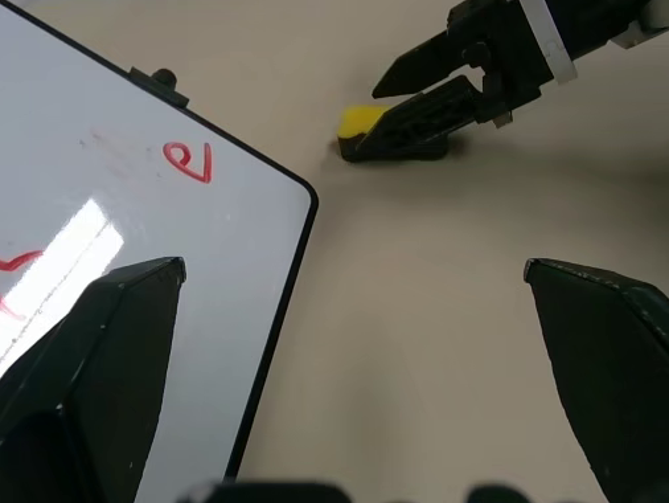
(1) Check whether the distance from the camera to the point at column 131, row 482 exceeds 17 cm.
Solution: No
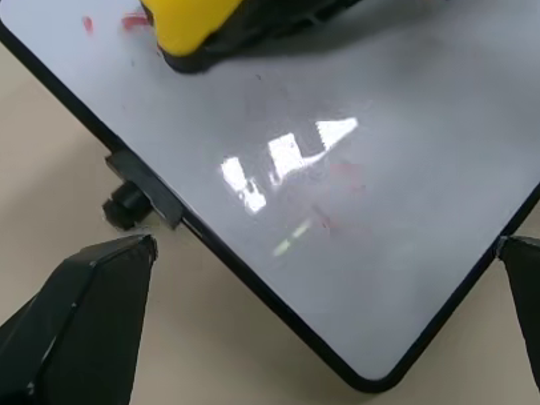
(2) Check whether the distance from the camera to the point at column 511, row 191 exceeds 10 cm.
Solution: Yes
